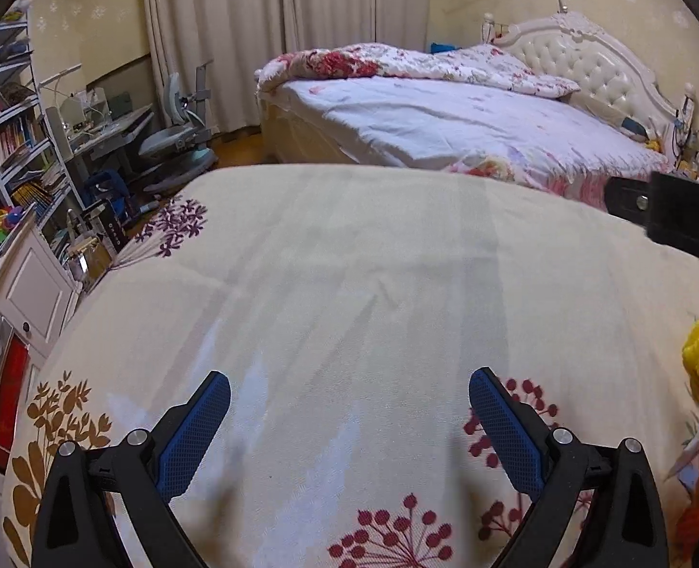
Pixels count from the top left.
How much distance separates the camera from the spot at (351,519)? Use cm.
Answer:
Approx. 9.6 centimetres.
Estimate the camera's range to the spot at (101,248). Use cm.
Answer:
Approx. 99.8 centimetres.
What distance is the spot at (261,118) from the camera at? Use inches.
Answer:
Approx. 65.2 inches.
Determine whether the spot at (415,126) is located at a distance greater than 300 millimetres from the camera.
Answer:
Yes.
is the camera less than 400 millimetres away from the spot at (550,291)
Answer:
Yes.
